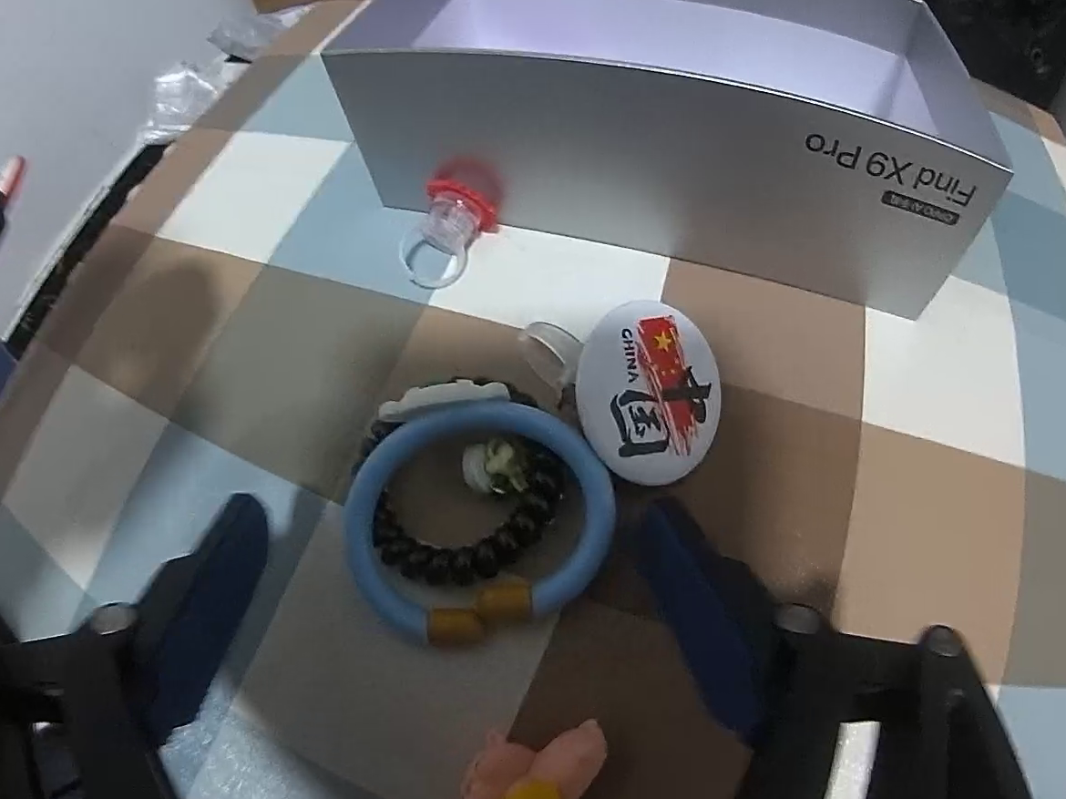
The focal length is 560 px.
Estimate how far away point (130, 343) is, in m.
0.178
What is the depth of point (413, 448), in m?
0.121
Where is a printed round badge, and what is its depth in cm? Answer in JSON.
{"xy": [648, 385], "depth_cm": 11.8}
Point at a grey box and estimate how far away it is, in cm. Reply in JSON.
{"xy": [759, 114], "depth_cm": 10.2}
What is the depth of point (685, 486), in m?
0.122
